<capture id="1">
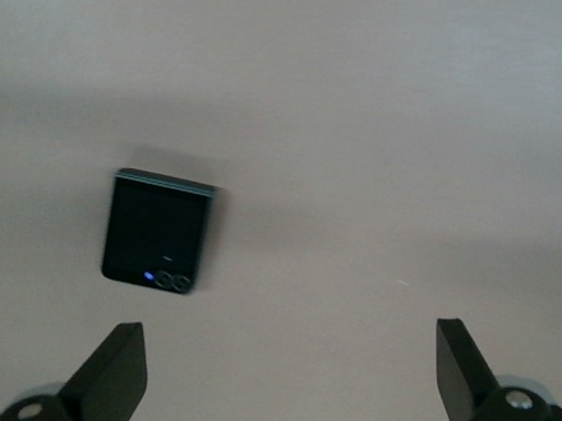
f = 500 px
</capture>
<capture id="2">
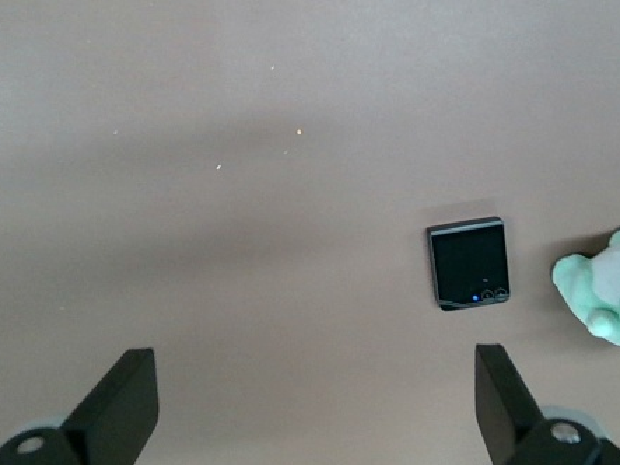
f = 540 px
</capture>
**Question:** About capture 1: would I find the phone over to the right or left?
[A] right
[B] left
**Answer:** [B]

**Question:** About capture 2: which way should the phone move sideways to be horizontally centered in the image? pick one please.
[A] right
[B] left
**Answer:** [B]

